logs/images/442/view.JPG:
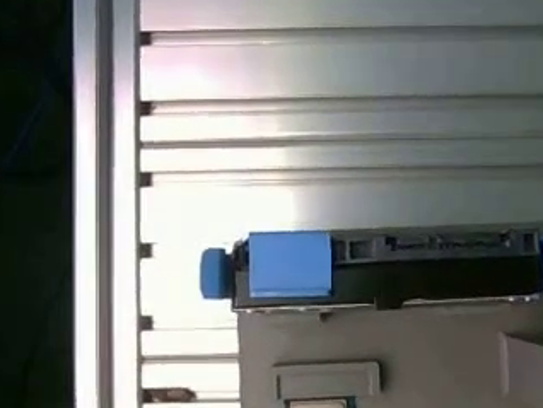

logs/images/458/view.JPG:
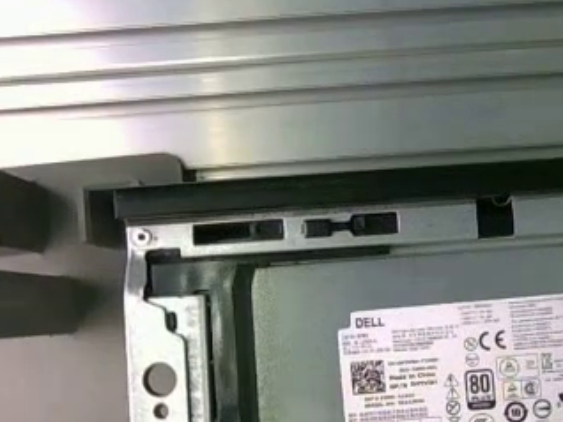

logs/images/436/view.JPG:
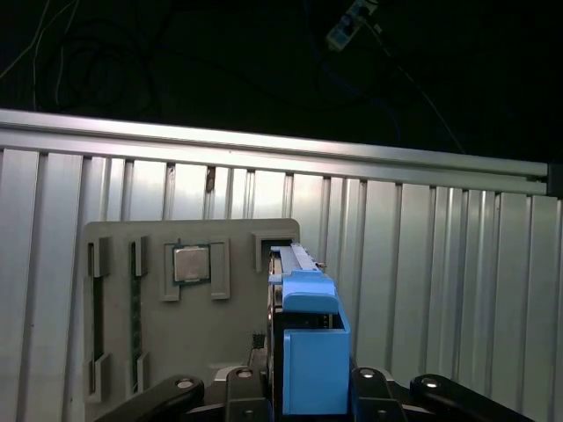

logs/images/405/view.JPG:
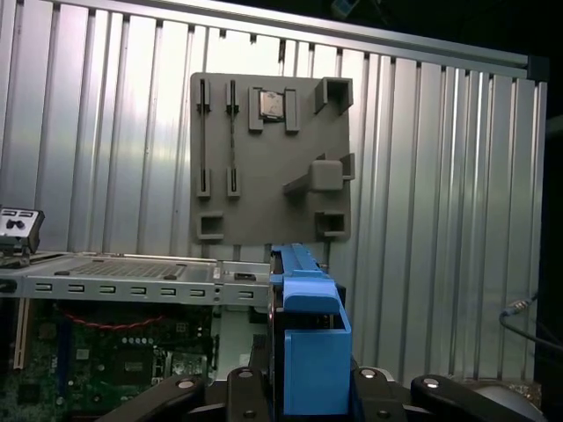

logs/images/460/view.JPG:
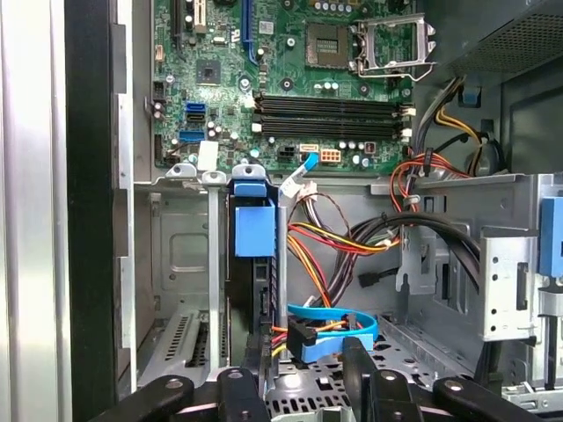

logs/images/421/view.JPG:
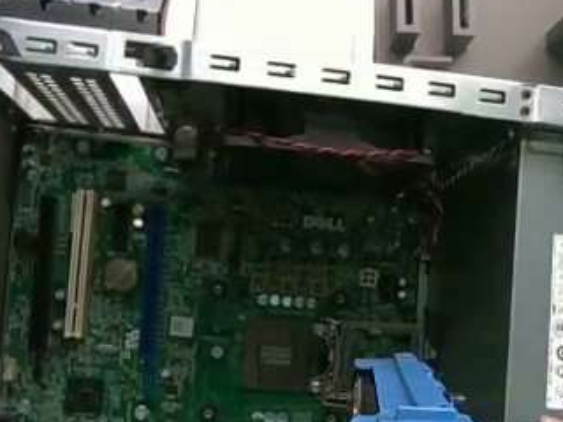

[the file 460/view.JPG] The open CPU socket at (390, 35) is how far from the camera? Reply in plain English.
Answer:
Somewhere near 33.8 cm.
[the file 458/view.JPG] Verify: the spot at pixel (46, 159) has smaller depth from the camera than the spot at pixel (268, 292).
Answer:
no
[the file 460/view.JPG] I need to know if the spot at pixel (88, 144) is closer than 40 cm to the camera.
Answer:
yes
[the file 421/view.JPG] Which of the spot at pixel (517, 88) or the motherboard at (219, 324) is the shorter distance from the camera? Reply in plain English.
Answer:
The spot at pixel (517, 88) is in front.
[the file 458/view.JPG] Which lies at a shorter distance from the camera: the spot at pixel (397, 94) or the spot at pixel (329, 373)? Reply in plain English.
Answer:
That's the spot at pixel (329, 373).
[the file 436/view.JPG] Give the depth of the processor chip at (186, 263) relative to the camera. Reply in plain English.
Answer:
Maybe 33.0 cm.
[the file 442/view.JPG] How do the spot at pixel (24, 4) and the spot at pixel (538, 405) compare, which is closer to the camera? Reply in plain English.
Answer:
The spot at pixel (538, 405) is closer to the camera.
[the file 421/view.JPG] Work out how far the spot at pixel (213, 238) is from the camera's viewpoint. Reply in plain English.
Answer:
43.3 cm, roughly.
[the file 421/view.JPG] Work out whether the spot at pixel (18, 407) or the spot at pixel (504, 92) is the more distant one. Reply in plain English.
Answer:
The spot at pixel (18, 407) is further away.
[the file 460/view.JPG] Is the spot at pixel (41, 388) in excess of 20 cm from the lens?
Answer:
yes
